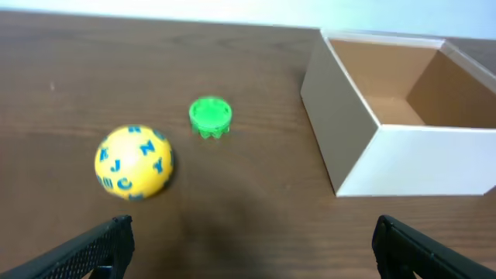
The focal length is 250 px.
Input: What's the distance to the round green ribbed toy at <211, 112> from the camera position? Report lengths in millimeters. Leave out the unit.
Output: 308
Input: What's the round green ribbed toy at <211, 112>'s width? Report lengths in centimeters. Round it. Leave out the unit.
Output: 5
